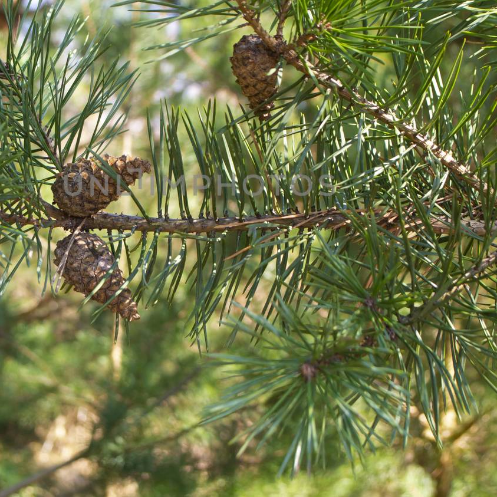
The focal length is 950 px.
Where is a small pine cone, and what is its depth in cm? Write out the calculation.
Position in the image: (95, 183)
Edge pixels: (53, 200), (148, 161)
Size in the image = √((148 - 53)² + (200 - 161)²) = 103 px
Physical size ≈ 4.3 cm
Distance = focal length × physical size / size in the image = 950 × 4.3 / 103 = 39.7 cm
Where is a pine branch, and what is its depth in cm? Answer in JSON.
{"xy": [194, 223], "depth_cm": 41.0}
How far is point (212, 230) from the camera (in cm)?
41.1
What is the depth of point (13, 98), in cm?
41.7
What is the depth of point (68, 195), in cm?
39.5
